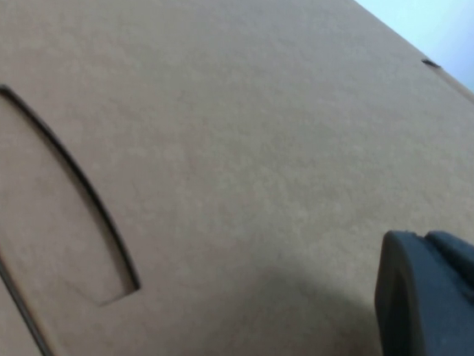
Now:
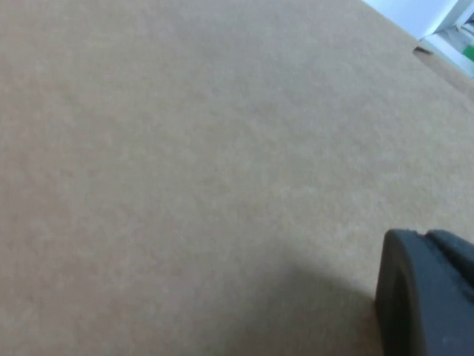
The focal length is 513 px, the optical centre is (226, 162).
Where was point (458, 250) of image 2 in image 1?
on the gripper
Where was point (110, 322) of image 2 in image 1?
out of view
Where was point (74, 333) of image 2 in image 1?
out of view
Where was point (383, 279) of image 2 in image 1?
on the gripper
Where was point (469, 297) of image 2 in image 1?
on the gripper
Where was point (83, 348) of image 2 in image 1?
out of view
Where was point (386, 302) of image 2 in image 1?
on the gripper
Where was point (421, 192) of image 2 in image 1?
out of view
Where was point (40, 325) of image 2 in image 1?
out of view
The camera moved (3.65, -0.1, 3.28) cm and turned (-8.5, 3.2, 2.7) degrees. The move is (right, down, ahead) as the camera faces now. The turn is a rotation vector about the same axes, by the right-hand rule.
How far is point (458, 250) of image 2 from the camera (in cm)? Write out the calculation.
Match in image 1: it moves with the camera, so can't triangulate
Depth by eye ≈ 9.9 cm
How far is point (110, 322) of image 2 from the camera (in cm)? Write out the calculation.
Match in image 1: out of view, so can't triangulate
Depth by eye ≈ 10.3 cm
